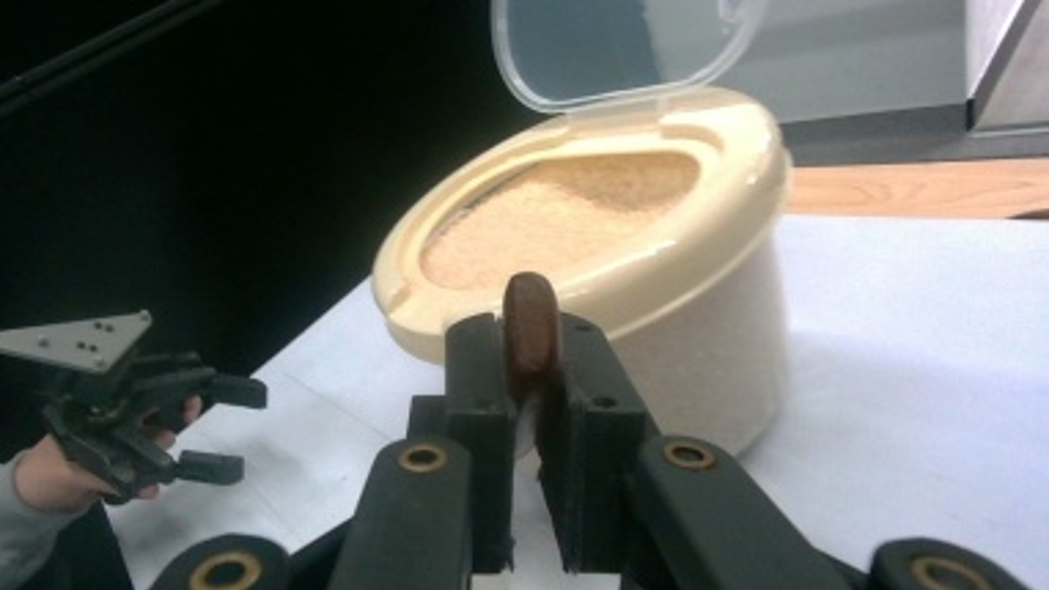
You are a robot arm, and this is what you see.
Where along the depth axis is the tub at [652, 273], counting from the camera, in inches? about 8.4in
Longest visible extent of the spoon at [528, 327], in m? about 0.019m
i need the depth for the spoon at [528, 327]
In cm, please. about 8.9cm
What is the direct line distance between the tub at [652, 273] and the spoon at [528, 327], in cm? about 13.7cm
